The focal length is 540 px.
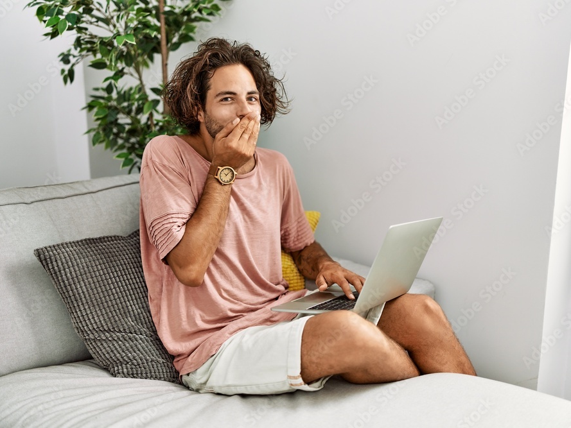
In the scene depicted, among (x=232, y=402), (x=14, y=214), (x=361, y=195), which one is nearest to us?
(x=232, y=402)

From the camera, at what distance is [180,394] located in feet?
4.29

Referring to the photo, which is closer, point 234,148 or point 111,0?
point 234,148

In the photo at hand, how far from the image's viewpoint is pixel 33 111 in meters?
2.24

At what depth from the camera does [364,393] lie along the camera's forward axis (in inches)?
48.5

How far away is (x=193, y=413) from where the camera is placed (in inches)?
46.7

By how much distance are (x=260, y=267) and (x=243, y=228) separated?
0.44 feet

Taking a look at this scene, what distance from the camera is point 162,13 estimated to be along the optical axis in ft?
7.13

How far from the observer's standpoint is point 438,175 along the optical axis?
1812mm

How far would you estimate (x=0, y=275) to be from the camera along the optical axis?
1.38m

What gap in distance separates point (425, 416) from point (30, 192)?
1.22 m

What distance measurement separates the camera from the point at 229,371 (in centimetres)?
129

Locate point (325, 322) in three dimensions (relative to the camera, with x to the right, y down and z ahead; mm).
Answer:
(90, 244, 1209)

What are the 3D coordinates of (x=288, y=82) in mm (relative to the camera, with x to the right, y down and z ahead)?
(13, -537, 2194)

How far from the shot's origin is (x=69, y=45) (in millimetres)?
2373

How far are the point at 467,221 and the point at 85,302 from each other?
120 centimetres

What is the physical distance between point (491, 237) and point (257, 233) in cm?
76

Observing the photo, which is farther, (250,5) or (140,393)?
(250,5)

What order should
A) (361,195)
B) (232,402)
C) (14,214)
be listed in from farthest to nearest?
(361,195) → (14,214) → (232,402)

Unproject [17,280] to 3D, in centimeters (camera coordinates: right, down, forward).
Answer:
(-69, 17, 140)

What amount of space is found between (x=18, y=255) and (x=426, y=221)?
41.3 inches

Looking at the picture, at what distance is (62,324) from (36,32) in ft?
4.52

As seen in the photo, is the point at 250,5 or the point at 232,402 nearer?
the point at 232,402
